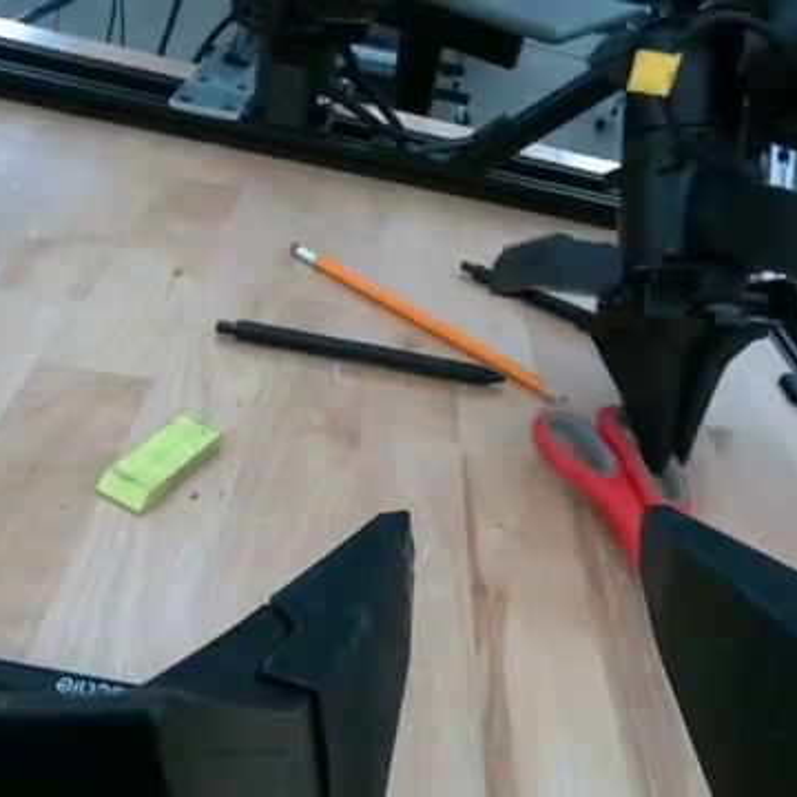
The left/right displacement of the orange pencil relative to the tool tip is 9.2 centimetres left.
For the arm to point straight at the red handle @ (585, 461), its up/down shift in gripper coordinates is 8.5 centimetres down.
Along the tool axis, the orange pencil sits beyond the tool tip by 33.2 centimetres.
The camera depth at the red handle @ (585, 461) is 33.9 centimetres.
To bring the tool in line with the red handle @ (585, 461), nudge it right.
